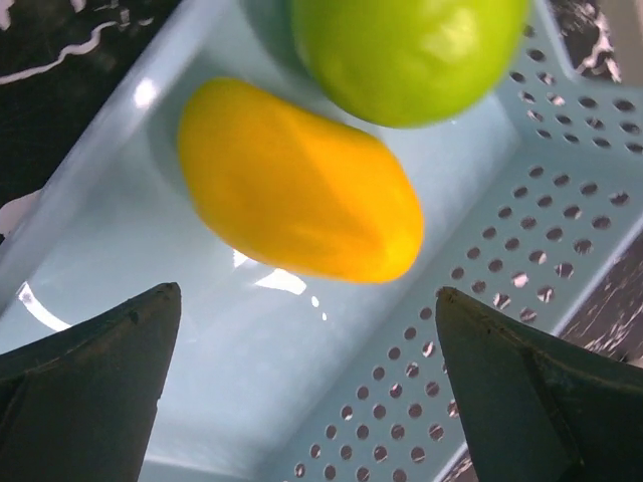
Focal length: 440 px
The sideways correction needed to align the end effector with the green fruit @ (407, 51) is 3.0 cm to the right.
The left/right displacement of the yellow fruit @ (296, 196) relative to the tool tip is 0.3 cm to the left.
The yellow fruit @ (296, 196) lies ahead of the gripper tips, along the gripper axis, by 2.5 cm.
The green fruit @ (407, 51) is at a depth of 12.5 cm.
